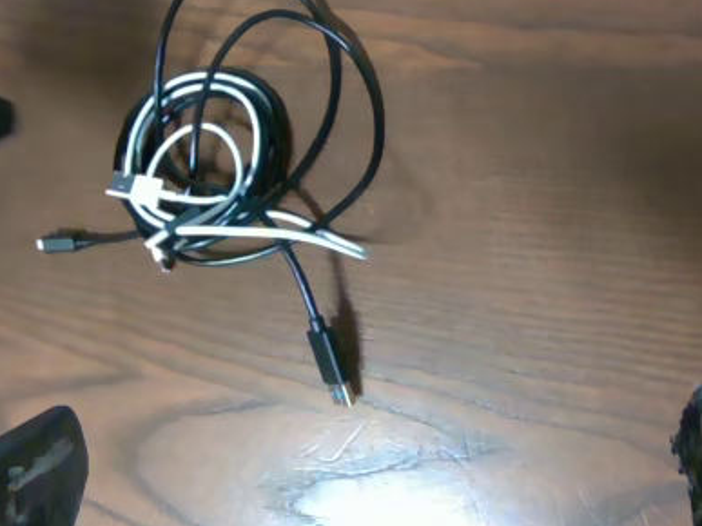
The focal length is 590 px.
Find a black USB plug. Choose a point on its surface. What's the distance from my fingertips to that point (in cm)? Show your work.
Where the fingertips would meet: at (367, 460), depth ≈ 9.5 cm
Black USB plug: at (323, 340), depth ≈ 27.9 cm
Ahead = object depth − fingertip depth = 27.9 − 9.5 = 18.4 cm
Right of the fingertips ≈ -2.1 cm
Down from the fingertips ≈ 1.1 cm
Total distance = √(ahead² + right² + down²) = √(18.4² + (-2.1)² + 1.1²) = 18.6 cm
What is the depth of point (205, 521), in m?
0.298
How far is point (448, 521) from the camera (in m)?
0.265
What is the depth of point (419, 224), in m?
0.289
